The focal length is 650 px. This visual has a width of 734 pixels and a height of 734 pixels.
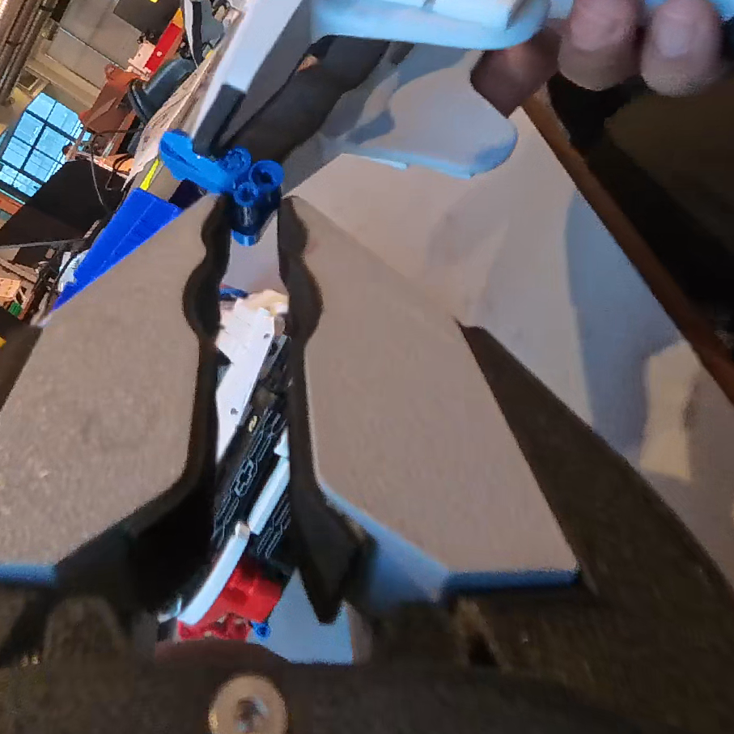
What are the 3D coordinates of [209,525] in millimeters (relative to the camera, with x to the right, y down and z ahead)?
(-20, 19, 82)

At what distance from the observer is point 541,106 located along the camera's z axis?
30.4cm

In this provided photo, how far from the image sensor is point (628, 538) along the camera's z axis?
0.249 ft

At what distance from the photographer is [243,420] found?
0.728 feet

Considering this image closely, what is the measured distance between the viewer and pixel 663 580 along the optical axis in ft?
0.240

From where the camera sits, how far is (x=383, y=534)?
0.236 ft

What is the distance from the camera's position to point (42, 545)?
2.56 inches

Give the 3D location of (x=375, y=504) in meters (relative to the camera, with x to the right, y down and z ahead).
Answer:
(0.000, 0.014, 0.075)

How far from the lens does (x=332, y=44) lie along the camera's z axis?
17.3 centimetres

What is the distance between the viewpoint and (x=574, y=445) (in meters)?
0.085

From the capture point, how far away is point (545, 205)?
258 millimetres

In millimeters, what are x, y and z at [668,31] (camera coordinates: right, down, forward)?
(71, -82, 160)
